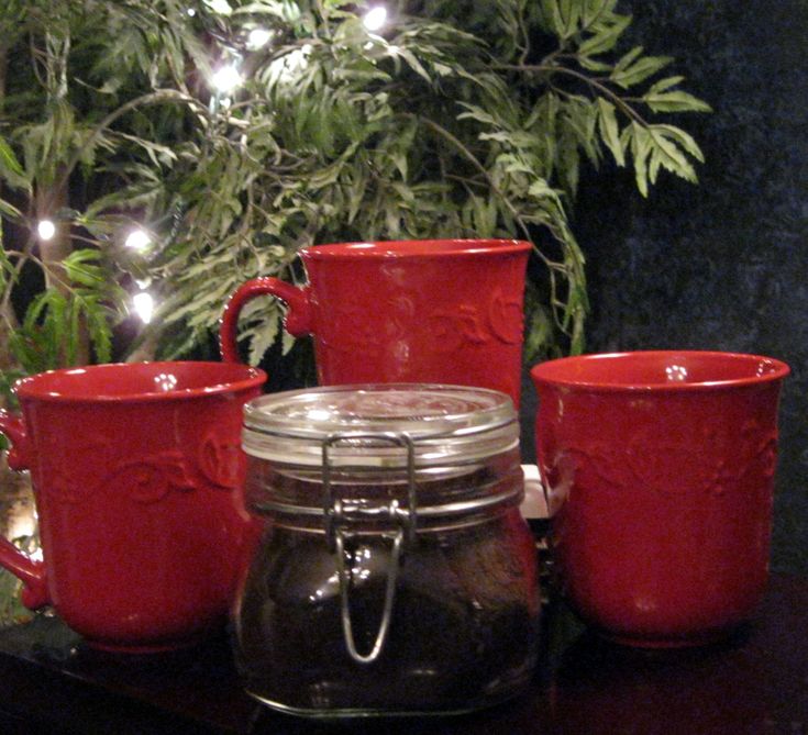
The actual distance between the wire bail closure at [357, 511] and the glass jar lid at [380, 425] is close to 0.03 m.
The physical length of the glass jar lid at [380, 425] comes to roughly 0.10 m.
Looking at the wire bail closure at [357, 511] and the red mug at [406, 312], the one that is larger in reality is the red mug.
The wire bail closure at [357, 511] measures 0.03 m across.
